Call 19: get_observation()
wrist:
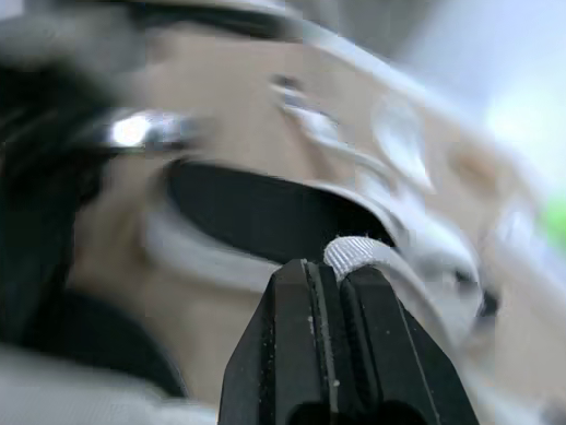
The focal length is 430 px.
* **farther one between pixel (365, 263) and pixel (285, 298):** pixel (365, 263)
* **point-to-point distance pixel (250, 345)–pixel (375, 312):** 2.1 cm
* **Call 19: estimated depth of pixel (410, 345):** 6.4 cm
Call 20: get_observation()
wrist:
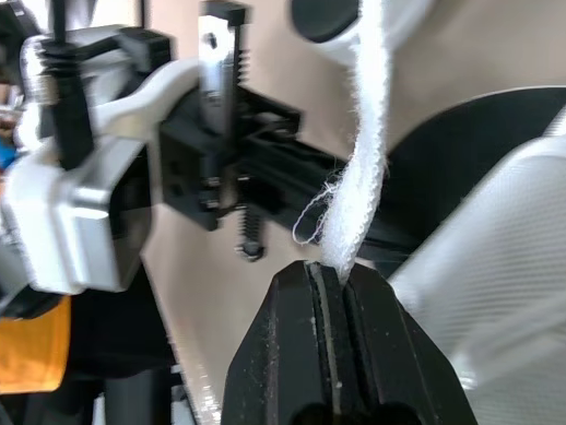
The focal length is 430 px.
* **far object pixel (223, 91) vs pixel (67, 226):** pixel (223, 91)
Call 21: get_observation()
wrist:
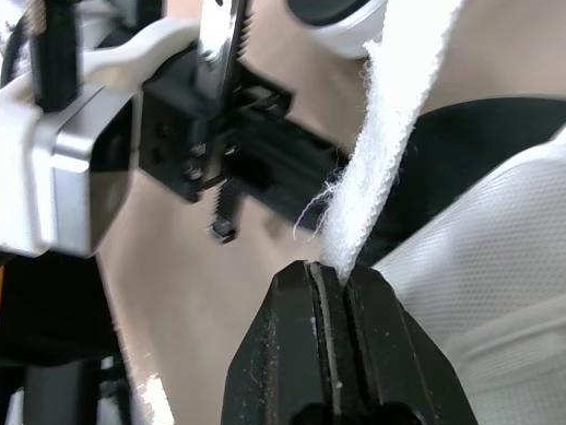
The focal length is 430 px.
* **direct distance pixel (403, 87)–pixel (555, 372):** 7.6 cm
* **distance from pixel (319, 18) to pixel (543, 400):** 15.4 cm
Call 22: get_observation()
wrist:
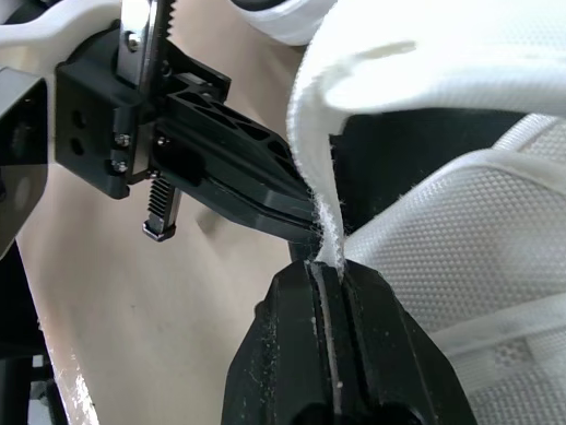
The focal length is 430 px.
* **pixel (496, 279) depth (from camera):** 9.1 cm
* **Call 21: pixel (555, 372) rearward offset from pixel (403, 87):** 2.1 cm
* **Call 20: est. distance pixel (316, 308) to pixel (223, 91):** 10.0 cm
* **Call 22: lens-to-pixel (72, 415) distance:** 24.6 cm
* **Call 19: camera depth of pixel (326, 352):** 6.3 cm
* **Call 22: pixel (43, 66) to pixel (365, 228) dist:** 10.8 cm
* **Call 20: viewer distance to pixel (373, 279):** 7.8 cm
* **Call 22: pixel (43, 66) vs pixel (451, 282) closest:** pixel (451, 282)
